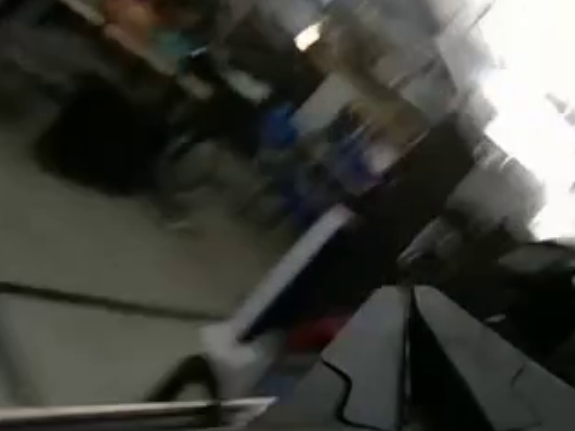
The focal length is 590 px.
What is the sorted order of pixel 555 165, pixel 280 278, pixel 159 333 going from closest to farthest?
pixel 159 333, pixel 280 278, pixel 555 165

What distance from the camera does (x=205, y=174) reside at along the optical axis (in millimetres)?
4866

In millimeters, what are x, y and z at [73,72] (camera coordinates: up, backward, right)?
(894, -3848, -1315)

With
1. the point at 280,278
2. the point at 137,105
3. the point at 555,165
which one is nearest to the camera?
the point at 280,278

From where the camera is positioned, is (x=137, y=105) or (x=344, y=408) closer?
(x=344, y=408)

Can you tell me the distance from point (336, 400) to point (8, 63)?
4.13 meters

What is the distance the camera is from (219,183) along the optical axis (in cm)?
493.4

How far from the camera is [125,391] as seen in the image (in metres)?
2.35

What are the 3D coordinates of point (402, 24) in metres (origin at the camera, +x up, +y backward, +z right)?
(1.445, -4.398, 0.877)

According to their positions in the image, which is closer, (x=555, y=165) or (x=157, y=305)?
(x=157, y=305)

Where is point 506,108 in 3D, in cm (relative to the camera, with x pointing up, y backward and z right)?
(78.8, -419.9, 161.8)

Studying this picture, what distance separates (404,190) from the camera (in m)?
3.75

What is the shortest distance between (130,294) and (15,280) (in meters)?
0.65

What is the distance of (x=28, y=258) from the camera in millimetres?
2692

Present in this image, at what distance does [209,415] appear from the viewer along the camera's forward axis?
0.74 m

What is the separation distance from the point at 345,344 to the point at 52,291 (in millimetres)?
2727

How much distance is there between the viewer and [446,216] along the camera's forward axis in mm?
3902

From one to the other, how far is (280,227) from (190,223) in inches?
34.36

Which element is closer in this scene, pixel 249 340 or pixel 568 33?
pixel 249 340

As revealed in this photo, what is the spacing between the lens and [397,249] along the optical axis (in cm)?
379.0

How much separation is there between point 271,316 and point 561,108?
2.53 m

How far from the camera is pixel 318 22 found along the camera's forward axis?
14.567 feet

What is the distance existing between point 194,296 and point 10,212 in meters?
1.09
